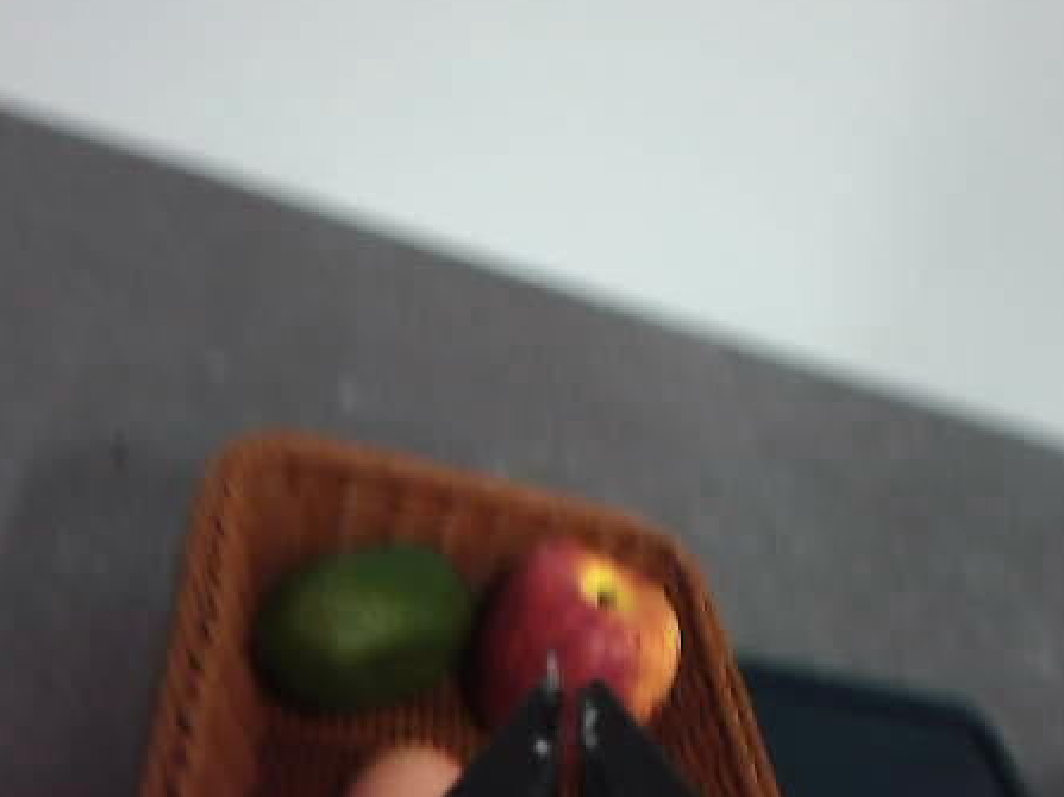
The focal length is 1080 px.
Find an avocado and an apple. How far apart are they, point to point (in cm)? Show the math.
Avocado: at (365, 626), depth: about 34.9 cm
Apple: at (577, 607), depth: about 36.6 cm
Difference across the image: about 6.8 cm
Depth difference = 36.6 - 34.9 = 1.7 cm
Straight-line distance = sqrt(difference across the image^2 + depth difference^2) = sqrt(6.8^2 + 1.7^2) = 7.0 cm
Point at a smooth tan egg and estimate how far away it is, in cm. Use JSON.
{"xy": [408, 781], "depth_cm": 32.3}
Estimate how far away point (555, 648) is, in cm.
36.0
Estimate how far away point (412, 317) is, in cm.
63.0
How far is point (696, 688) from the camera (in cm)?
39.9
